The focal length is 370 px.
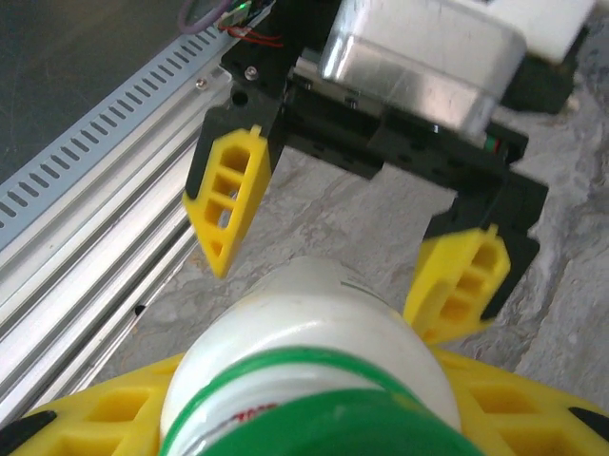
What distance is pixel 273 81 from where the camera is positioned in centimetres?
37.3

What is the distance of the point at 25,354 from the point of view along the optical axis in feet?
0.869

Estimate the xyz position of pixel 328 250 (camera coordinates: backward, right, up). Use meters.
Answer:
(-0.343, 0.021, -0.020)

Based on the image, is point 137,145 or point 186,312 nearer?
point 186,312

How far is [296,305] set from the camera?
0.063 m

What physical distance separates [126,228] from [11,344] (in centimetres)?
11.3

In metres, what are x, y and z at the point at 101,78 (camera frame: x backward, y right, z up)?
(-0.344, -0.191, 0.141)

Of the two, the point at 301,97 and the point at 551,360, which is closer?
the point at 301,97

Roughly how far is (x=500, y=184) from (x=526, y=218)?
0.017m

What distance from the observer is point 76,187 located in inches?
12.11

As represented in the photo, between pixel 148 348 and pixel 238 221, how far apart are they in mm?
191

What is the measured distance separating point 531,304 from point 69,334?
16.59 inches

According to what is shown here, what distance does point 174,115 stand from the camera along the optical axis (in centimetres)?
34.8

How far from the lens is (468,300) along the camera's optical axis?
0.488 feet

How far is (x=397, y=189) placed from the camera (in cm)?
38.1

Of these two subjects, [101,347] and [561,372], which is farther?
[561,372]

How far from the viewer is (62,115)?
325 mm
